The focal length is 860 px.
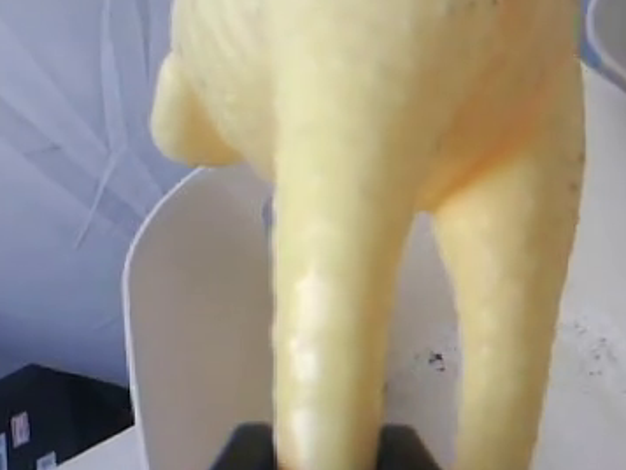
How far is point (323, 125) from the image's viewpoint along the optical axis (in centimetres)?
10.1

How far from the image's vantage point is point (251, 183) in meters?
0.348

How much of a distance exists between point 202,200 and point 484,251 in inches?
8.90

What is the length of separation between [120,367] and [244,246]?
0.374 meters

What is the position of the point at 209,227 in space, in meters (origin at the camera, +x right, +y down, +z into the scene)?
(-0.041, -0.003, 0.340)

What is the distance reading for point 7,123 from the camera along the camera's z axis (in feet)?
1.646

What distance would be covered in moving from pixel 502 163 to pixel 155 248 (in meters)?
0.217

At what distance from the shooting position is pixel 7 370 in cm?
79.5

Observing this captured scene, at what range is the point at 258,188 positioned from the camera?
350 mm

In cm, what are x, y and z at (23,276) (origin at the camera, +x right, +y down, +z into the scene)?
(-19.7, 2.8, 59.1)

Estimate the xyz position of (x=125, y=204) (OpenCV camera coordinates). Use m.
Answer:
(-0.121, -0.020, 0.557)

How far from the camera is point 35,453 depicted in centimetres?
75.6

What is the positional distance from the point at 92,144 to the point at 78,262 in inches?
4.02

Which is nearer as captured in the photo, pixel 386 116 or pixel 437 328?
pixel 386 116

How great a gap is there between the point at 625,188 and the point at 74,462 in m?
0.311

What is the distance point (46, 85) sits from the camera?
0.489 m

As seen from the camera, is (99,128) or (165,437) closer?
(165,437)

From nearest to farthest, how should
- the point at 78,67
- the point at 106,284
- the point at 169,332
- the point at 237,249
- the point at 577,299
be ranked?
the point at 169,332
the point at 237,249
the point at 577,299
the point at 78,67
the point at 106,284

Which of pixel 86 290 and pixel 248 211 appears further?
pixel 86 290

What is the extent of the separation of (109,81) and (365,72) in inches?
16.48

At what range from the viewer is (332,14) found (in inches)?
4.03

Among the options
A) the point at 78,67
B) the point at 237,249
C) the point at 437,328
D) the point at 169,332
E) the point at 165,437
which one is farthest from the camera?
the point at 78,67

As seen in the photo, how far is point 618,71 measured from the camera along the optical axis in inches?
11.65
